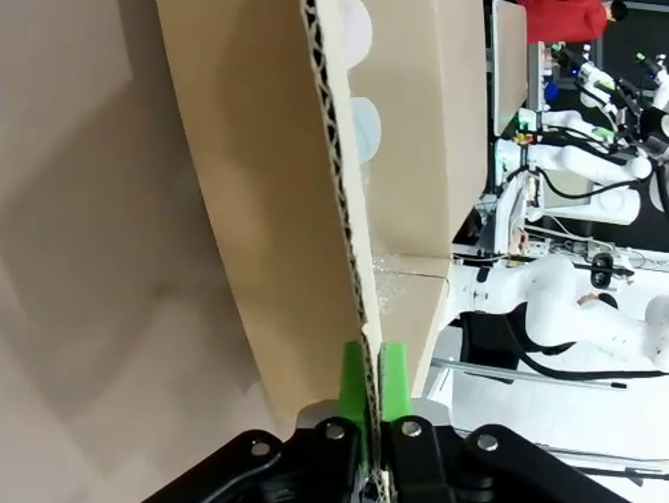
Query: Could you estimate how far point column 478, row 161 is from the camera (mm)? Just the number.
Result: 1064
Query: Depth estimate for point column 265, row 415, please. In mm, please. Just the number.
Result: 391
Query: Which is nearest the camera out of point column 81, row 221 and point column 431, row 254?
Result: point column 81, row 221
